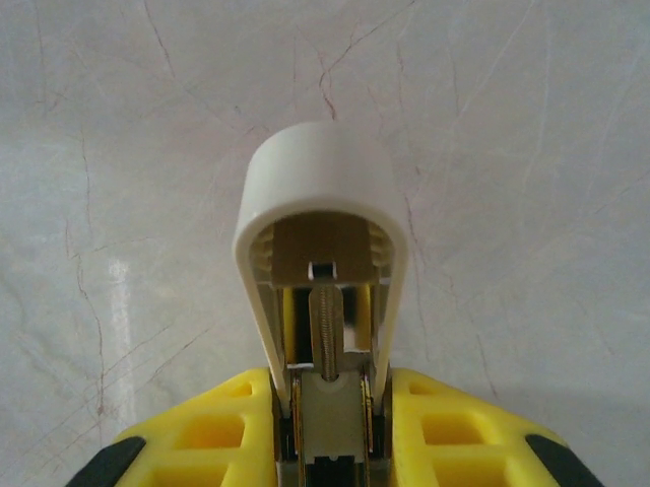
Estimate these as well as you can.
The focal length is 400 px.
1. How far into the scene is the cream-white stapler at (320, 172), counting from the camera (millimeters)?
50 mm
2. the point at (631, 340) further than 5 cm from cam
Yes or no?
Yes
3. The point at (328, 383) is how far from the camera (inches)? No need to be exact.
3 in
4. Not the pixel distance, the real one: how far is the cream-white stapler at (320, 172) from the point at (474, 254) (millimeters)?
82 mm
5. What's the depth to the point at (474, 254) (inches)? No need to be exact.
5 in
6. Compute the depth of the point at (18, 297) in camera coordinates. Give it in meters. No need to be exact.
0.12 m
